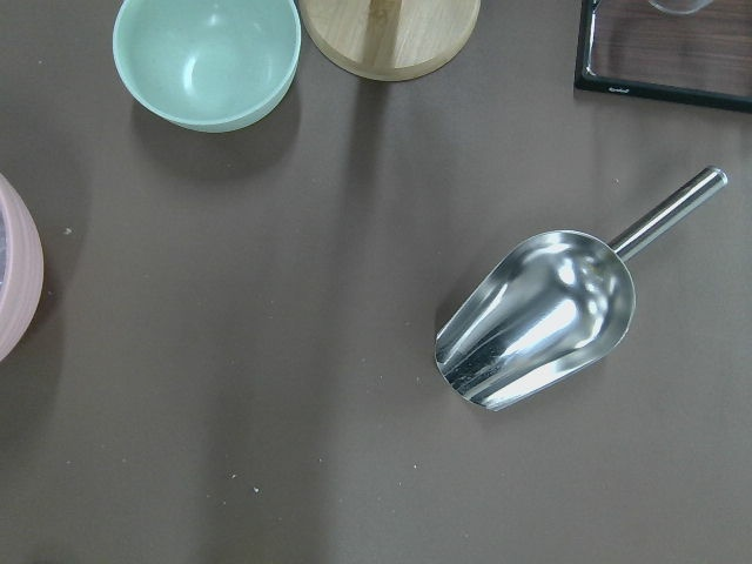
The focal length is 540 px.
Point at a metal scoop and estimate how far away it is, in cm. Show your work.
Position in the image: (539, 319)
Edges: (560, 230), (619, 344)
Span in pixels = sqrt((619 - 560)^2 + (344 - 230)^2) = 128 px
True span ≈ 9.1 cm
Distance = focal length * true span / span in pixels = 540 * 9.1 / 128 = 38.4 cm
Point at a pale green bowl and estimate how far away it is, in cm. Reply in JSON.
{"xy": [207, 56], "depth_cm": 43.8}
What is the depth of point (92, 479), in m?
0.399
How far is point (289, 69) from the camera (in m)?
0.385
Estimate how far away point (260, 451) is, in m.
0.403
